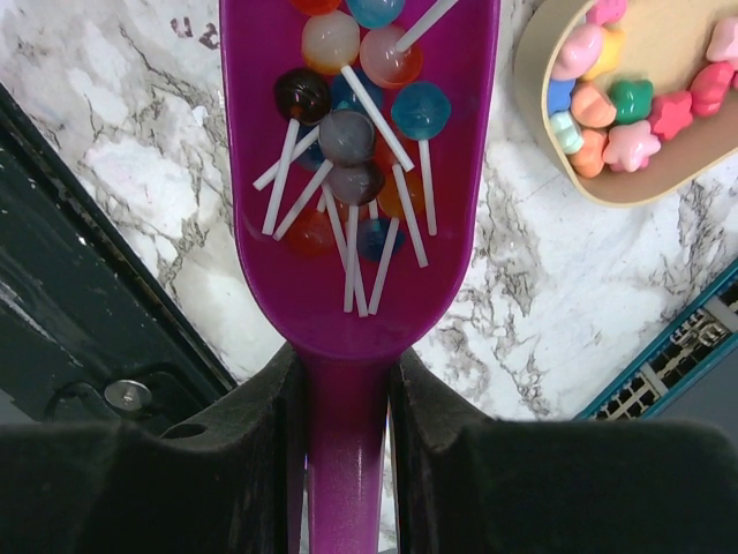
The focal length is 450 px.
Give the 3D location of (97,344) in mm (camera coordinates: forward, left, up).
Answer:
(288, 177, -41)

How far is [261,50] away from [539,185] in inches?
7.59

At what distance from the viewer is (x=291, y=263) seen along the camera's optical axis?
0.403 ft

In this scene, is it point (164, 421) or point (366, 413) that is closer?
point (366, 413)

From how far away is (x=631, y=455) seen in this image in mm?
32

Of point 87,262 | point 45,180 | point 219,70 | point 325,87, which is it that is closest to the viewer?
point 325,87

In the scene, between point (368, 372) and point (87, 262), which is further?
point (87, 262)

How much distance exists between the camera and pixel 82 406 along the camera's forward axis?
315 millimetres

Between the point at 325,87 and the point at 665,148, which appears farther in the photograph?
the point at 665,148

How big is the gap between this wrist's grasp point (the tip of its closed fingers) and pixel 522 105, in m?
0.142

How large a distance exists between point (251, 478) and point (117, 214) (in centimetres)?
22.0

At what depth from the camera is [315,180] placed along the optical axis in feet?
0.389

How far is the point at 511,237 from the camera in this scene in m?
0.273

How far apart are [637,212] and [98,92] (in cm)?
29.6

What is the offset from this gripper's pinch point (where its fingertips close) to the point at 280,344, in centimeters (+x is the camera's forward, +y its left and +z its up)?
(15.6, 5.6, -2.4)

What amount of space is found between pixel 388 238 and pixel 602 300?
244 millimetres

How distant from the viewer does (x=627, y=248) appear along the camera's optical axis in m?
0.288

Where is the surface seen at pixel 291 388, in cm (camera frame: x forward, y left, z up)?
(9.5, 1.7, -2.3)

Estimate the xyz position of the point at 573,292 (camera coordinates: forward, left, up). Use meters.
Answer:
(0.305, -0.136, -0.008)

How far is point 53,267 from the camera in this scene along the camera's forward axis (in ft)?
0.829

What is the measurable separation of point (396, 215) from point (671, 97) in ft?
0.589

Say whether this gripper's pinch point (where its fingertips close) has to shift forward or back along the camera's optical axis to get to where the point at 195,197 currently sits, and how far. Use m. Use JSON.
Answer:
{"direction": "forward", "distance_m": 0.088}

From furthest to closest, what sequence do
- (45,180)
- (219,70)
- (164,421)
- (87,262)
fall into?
(164,421)
(87,262)
(45,180)
(219,70)

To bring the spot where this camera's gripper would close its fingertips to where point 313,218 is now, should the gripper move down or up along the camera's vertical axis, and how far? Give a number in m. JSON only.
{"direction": "up", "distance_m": 0.037}

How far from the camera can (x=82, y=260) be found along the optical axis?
25.2 centimetres

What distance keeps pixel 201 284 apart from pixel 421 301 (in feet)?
0.625

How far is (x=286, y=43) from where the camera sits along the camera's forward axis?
10.6 cm
